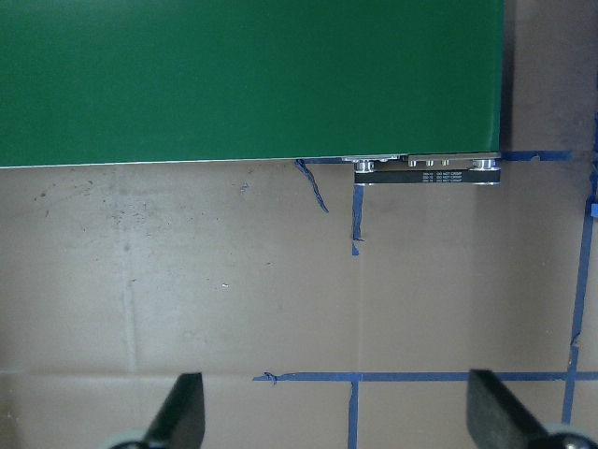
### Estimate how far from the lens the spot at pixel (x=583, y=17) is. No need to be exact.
About 415 mm.

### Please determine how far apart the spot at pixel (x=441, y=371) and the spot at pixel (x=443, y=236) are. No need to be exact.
About 152 mm.

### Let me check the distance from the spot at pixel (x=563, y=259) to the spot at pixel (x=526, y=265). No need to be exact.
About 39 mm.

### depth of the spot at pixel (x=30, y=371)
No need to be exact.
About 491 mm.

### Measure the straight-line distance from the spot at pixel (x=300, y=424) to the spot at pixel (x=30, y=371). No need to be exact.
About 312 mm.

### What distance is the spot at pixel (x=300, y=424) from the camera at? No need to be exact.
About 493 mm.

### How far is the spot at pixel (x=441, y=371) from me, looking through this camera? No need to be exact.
About 479 mm.

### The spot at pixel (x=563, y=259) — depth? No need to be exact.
About 455 mm.

